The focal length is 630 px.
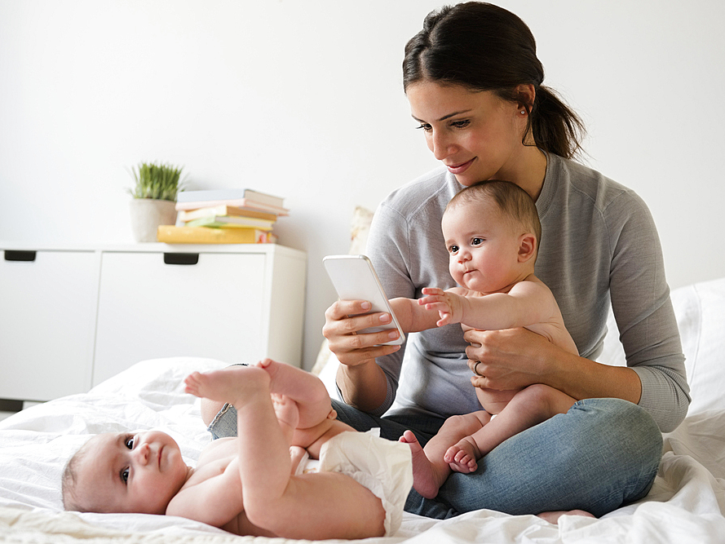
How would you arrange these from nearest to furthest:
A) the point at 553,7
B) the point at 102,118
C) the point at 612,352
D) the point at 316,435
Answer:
1. the point at 316,435
2. the point at 612,352
3. the point at 553,7
4. the point at 102,118

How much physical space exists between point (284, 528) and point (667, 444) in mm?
822

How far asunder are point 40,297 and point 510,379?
6.07 ft

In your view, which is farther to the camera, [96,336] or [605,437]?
[96,336]

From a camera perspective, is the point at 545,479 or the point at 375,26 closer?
the point at 545,479

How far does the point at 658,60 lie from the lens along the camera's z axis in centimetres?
196

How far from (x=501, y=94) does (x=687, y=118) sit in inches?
47.8

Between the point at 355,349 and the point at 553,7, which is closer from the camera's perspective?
the point at 355,349

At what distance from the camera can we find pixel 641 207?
113cm

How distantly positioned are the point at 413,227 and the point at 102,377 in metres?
1.46

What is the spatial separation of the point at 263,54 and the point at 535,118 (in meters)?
1.48

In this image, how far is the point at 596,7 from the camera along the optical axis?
79.8 inches

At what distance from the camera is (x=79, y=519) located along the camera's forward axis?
69 cm

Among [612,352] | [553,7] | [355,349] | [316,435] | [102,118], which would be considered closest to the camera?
[316,435]

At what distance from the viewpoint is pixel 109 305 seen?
7.10ft

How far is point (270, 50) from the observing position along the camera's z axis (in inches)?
93.3

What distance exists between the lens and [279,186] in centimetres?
236

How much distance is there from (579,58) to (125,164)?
68.5 inches

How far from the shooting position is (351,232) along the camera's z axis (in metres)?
2.21

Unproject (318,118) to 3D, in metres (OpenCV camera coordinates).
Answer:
(-0.16, -0.57, 2.31)

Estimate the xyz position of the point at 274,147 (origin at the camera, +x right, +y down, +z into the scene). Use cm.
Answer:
(-33, -47, 236)

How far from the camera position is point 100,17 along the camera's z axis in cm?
256

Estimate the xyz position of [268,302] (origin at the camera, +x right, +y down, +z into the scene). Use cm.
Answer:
(-31, 10, 204)
